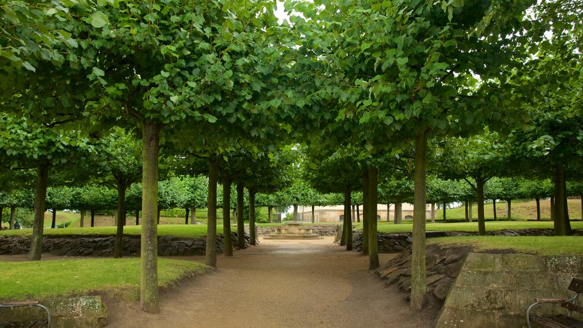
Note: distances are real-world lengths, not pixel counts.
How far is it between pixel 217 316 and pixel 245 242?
15.6m

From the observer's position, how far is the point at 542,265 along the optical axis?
582 cm

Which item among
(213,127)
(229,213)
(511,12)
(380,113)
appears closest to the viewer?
(511,12)

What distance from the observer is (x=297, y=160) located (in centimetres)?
1469

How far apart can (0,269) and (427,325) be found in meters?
8.26

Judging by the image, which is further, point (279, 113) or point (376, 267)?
point (376, 267)

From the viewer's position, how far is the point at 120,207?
15.6m

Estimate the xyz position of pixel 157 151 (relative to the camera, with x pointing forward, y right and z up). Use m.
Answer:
(6.89, -2.29, 0.21)

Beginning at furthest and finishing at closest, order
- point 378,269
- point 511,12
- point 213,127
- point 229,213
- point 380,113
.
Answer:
point 229,213
point 378,269
point 213,127
point 380,113
point 511,12

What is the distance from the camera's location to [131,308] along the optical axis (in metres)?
6.36

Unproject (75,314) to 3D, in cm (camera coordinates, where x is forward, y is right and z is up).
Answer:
(544, -291, -202)

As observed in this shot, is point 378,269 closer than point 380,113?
No

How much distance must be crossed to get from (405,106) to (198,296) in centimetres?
542

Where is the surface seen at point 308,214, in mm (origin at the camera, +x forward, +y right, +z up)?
(66625, 2863, -8307)

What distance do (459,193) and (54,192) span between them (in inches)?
1279

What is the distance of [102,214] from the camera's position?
144 ft

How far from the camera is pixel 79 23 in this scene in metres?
5.23

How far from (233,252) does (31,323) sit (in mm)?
14036

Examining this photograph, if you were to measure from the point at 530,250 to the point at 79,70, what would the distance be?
7.58 metres

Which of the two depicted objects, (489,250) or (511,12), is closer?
(511,12)

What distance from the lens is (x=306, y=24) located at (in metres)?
6.80

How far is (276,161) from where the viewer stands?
1343 centimetres

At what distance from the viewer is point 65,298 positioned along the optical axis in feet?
18.1
